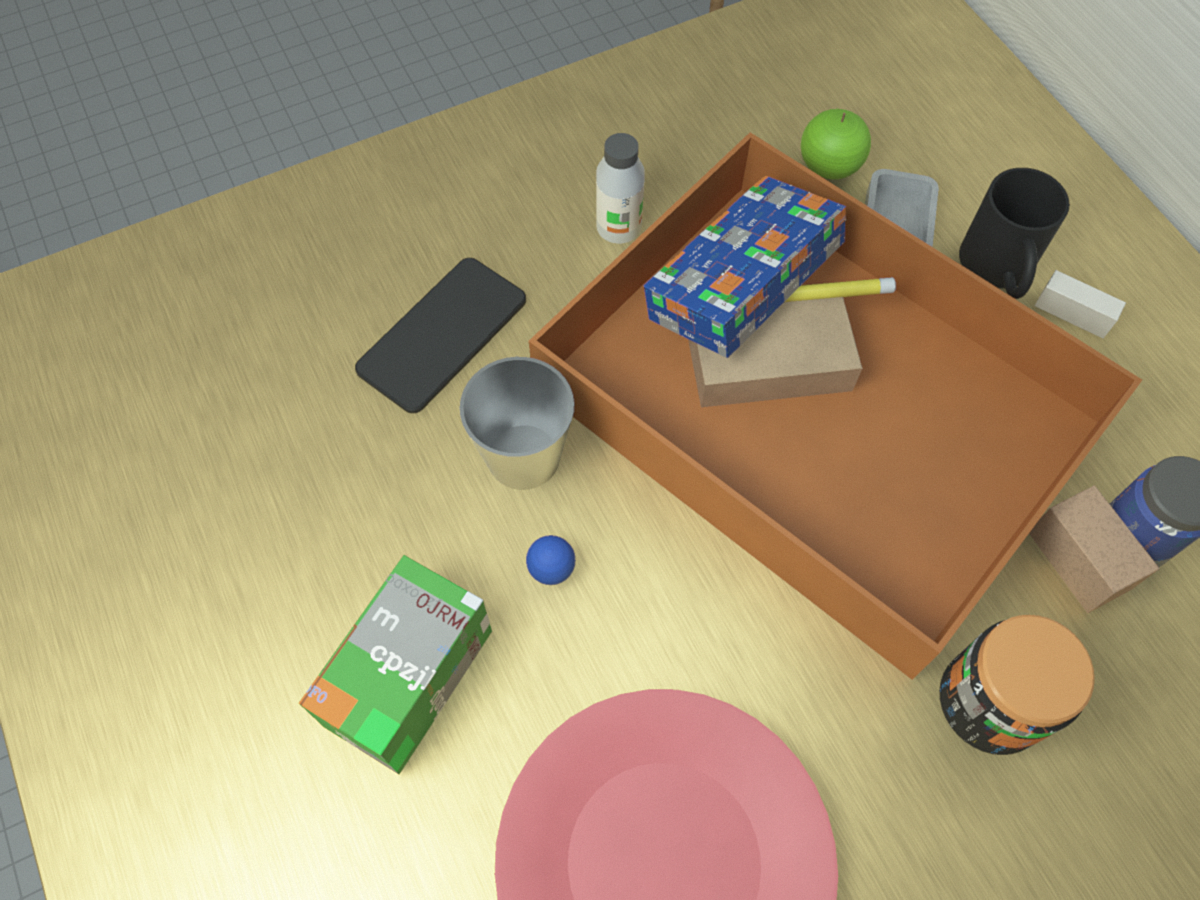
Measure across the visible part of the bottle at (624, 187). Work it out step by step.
True span ≈ 4.2 cm
Opposite edges: (596, 186), (643, 189)
Span in the image = √((643 - 596)² + (189 - 186)²) = 47 px
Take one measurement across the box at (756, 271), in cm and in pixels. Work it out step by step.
True span ≈ 9.4 cm
Opposite edges: (710, 225), (785, 300)
Span in the image = √((785 - 710)² + (300 - 225)²) = 106 px
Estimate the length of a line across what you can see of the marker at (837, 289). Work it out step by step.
True span ≈ 8.8 cm
Opposite edges: (793, 293), (895, 284)
Span in the image = √((895 - 793)² + (293 - 284)²) = 102 px
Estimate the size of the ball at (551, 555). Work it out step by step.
True span ≈ 3.8 cm
Opposite edges: (551, 535), (551, 584)
Span in the image = 584 - 535 = 49 px
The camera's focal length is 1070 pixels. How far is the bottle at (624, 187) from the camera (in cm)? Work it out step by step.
Distance = focal length · true span / span in the image = 1070 · 4.2 / 47 = 95.6 cm
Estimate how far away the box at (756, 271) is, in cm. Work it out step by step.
Distance = focal length · true span / span in the image = 1070 · 9.4 / 106 = 94.9 cm
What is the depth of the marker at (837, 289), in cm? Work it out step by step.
Distance = focal length · true span / span in the image = 1070 · 8.8 / 102 = 92.3 cm
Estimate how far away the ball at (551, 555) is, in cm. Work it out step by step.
Distance = focal length · true span / span in the image = 1070 · 3.8 / 49 = 83.0 cm
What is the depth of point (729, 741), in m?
0.799
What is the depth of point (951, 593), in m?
0.863
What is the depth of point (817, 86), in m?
1.113
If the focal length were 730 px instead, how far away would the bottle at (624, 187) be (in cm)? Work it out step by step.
Distance = focal length · true span / span in the image = 730 · 4.2 / 47 = 65.2 cm
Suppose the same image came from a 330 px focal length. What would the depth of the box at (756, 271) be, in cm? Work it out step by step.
Distance = focal length · true span / span in the image = 330 · 9.4 / 106 = 29.3 cm
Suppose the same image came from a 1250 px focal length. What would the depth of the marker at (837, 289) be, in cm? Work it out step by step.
Distance = focal length · true span / span in the image = 1250 · 8.8 / 102 = 107.8 cm
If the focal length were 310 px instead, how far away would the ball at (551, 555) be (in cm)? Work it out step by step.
Distance = focal length · true span / span in the image = 310 · 3.8 / 49 = 24.0 cm
